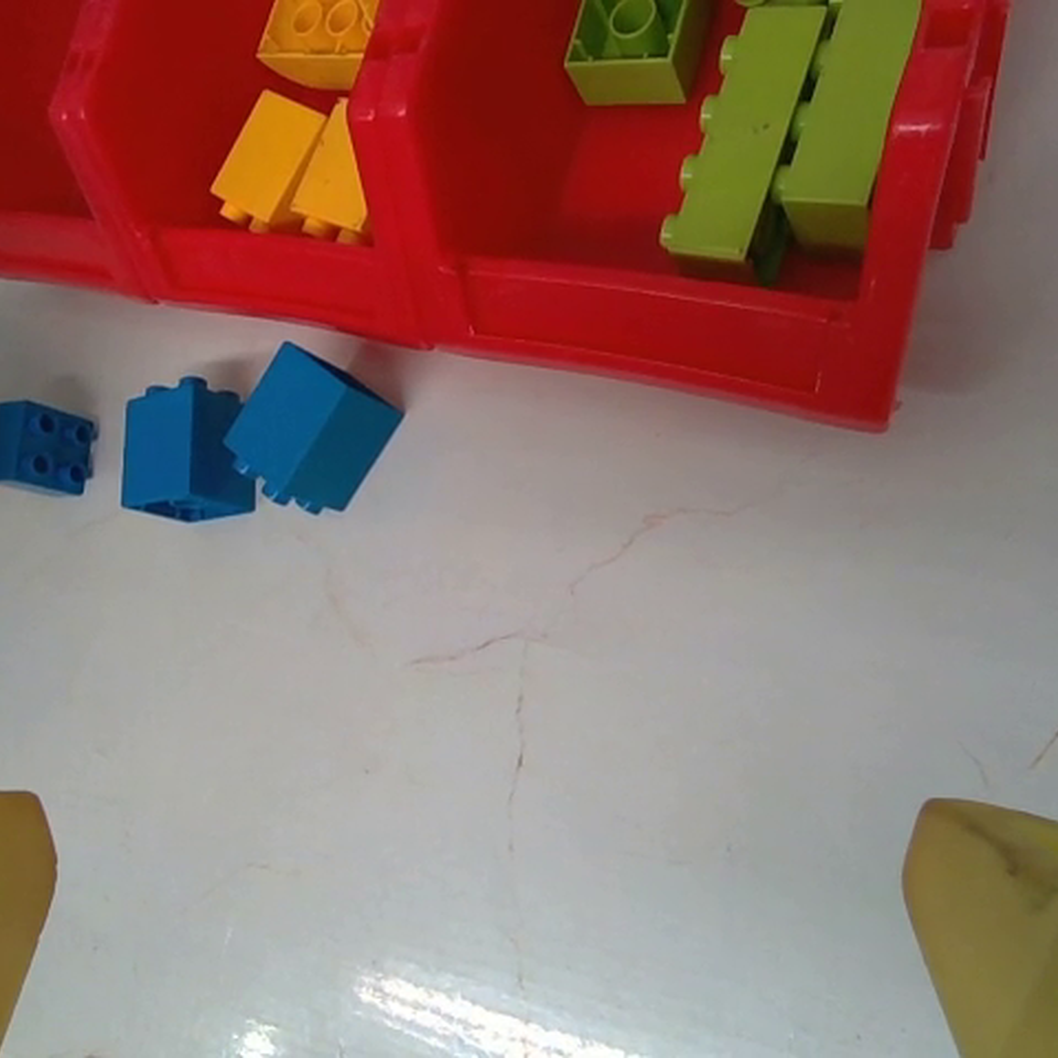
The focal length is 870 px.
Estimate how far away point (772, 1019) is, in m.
0.201
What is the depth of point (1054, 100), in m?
0.205
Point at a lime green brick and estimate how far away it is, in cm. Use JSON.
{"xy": [840, 126], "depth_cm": 19.1}
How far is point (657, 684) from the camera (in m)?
0.227
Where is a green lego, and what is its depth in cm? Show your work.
Location: (635, 49)
Opposite edges: (567, 52), (699, 52)
Apparent size = 699 − 567 = 132 px
True size ≈ 3.6 cm
Distance from the camera = focal length × true size ÷ apparent size = 870 × 3.6 ÷ 132 = 23.7 cm
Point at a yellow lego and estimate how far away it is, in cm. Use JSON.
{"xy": [267, 159], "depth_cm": 27.9}
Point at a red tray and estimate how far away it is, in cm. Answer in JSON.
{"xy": [62, 131], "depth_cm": 26.4}
